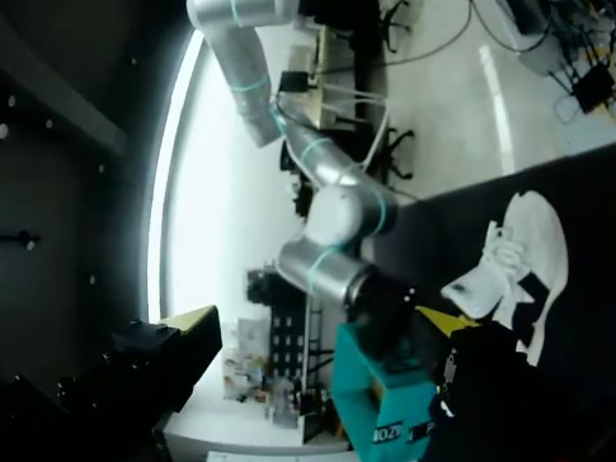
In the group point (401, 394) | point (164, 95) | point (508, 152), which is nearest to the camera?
point (401, 394)

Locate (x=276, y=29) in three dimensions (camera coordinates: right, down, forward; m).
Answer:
(-0.526, -3.069, 3.251)

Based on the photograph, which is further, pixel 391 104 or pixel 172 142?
pixel 172 142

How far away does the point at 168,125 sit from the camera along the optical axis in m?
2.61

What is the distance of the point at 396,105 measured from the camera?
2374 mm

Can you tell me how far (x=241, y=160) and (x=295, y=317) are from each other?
6.431 ft

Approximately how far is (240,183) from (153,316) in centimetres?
191.5

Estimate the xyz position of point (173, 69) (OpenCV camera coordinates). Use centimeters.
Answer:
(-191.2, -220.2, 288.9)

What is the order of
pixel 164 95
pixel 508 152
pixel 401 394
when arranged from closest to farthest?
pixel 401 394 → pixel 508 152 → pixel 164 95

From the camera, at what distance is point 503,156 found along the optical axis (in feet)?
3.59

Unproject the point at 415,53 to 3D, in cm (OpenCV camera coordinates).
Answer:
(97.8, -160.2, 190.7)

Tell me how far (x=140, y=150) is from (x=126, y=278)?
1632 mm

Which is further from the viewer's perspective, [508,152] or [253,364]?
[253,364]

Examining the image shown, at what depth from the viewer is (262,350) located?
2828mm

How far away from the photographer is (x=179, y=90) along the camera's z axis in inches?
105.18

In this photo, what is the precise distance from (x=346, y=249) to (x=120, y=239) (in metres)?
3.32

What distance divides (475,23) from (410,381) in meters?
1.94

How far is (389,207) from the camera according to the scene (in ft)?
1.55

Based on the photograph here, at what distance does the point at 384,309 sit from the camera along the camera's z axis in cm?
34.3

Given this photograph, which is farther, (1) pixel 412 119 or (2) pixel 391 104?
(2) pixel 391 104

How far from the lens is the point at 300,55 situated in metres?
3.26

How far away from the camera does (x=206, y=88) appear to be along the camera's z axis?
3124mm

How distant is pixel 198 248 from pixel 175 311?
90.7 centimetres
